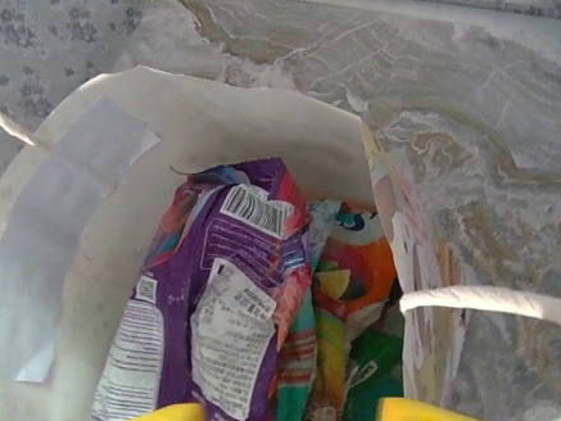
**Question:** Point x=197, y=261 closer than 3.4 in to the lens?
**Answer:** nope

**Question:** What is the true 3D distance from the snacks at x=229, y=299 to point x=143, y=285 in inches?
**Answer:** 2.0 in

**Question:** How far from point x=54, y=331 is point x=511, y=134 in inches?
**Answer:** 14.5 in

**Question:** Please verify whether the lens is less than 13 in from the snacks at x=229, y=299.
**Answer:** yep

